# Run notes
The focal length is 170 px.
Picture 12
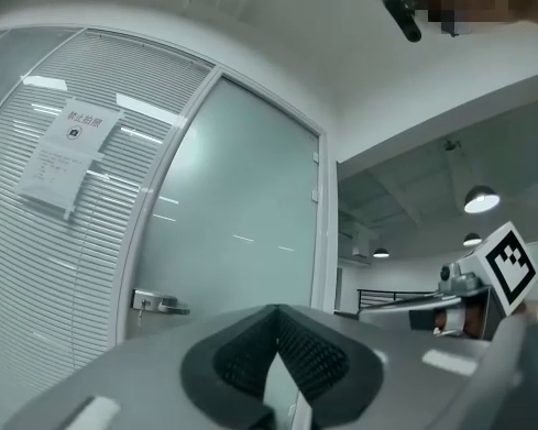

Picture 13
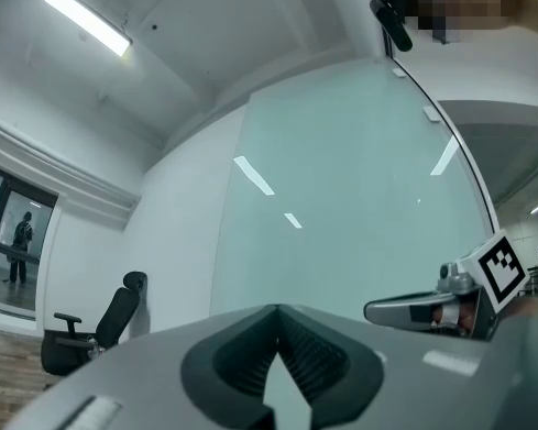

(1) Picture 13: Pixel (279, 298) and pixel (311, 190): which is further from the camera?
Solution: Pixel (311, 190).
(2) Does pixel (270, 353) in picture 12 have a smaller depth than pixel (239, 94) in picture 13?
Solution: Yep.
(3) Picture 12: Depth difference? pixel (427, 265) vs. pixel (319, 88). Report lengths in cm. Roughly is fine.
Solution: 189 centimetres.
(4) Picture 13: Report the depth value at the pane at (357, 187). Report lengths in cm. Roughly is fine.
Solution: 43 centimetres.
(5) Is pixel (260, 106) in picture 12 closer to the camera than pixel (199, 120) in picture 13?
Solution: Yep.
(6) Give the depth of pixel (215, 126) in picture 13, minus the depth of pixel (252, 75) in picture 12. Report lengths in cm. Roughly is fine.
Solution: 40 centimetres.
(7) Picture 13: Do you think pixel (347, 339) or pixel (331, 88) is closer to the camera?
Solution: Pixel (347, 339).
